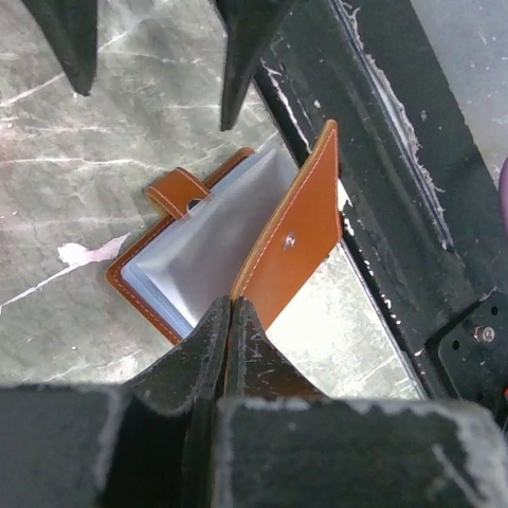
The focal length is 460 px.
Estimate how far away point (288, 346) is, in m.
0.26
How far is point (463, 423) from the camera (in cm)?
3.2
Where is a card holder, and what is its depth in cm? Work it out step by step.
Position in the image: (235, 228)
Endpoints: (110, 282), (338, 211)
Apparent size = √((338 - 110)² + (282 - 211)²) = 239 px
Physical size ≈ 11.3 cm
Depth = focal length · physical size / apparent size = 460 · 11.3 / 239 = 21.7 cm
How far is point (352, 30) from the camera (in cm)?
27.5
